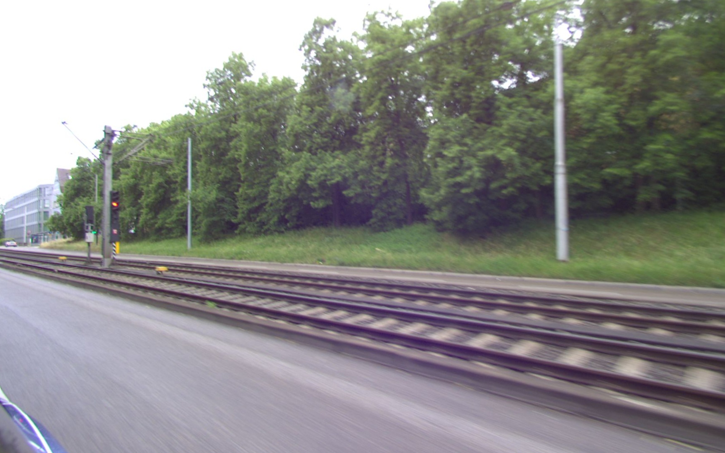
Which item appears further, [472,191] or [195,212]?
[195,212]

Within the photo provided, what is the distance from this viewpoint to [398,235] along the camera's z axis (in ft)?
89.8

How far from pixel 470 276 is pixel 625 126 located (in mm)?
9343

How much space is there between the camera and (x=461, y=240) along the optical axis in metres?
23.5

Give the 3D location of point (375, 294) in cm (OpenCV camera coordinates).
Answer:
(33, 170, 1080)

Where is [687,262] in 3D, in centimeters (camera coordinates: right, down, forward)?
(1155, 125, 1460)

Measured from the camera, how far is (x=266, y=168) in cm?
3673

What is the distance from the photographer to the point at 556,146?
60.0 ft

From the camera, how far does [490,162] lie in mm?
21020

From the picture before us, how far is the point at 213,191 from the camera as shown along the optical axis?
130ft

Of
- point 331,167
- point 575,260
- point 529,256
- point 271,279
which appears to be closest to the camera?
point 271,279

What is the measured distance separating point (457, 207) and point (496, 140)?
3.95 meters

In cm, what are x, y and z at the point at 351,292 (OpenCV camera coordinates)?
(-29, 174, 1139)

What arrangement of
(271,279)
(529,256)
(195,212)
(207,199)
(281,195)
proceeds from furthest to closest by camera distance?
(195,212) → (207,199) → (281,195) → (529,256) → (271,279)

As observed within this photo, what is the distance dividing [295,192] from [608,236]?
20.7 metres

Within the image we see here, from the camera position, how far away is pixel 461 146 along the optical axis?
71.0 ft

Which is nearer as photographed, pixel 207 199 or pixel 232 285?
pixel 232 285

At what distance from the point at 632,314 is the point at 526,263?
10.5 metres

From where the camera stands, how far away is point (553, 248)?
1941 centimetres

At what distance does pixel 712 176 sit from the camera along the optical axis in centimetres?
2547

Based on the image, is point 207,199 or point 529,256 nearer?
point 529,256

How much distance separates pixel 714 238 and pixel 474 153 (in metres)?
10.4

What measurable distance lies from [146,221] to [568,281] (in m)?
48.2
